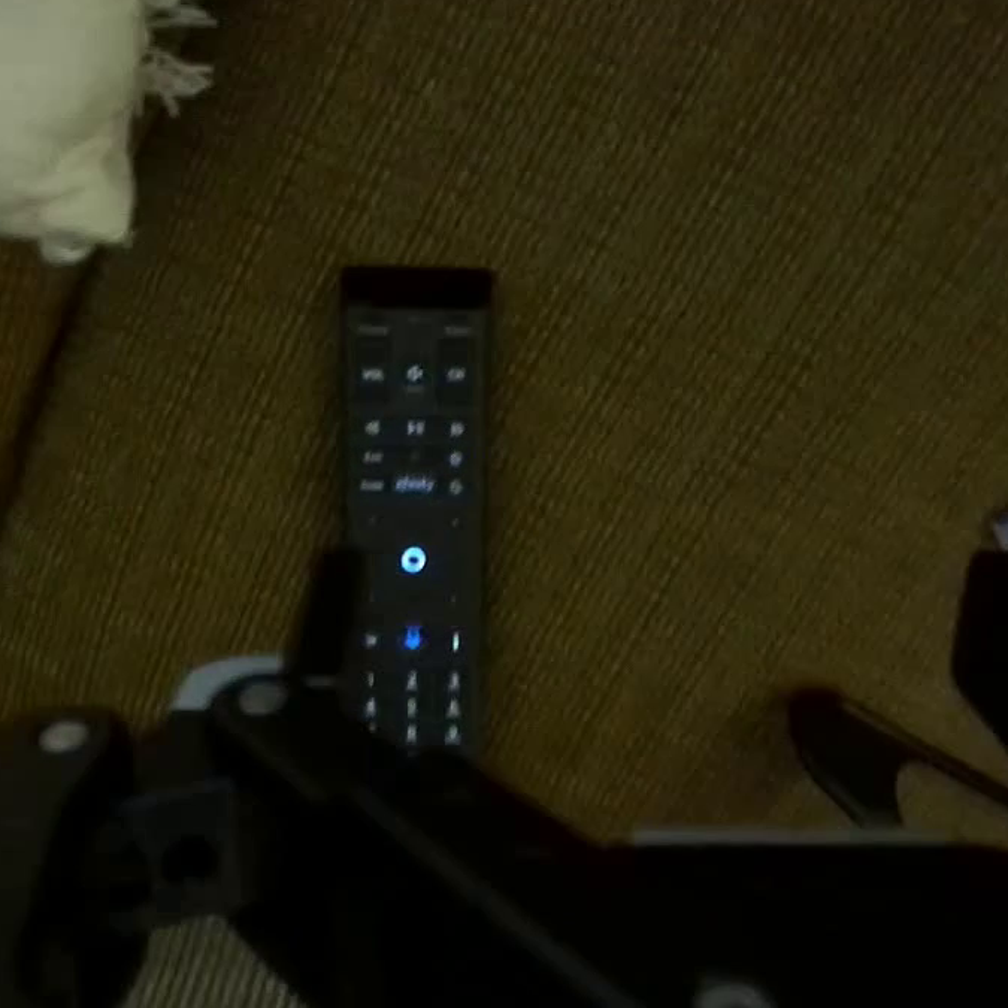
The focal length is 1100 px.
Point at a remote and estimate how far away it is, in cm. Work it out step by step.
Pixel: (415, 514)
Edges: (343, 508), (485, 511)
Size in the image = sqrt((485 - 343)^2 + (511 - 508)^2) = 142 px
Actual size ≈ 4.5 cm
Depth = focal length * actual size / size in the image = 1100 * 4.5 / 142 = 34.9 cm
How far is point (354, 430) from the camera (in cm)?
33.6
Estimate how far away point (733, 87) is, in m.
0.317
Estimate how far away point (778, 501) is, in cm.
35.4
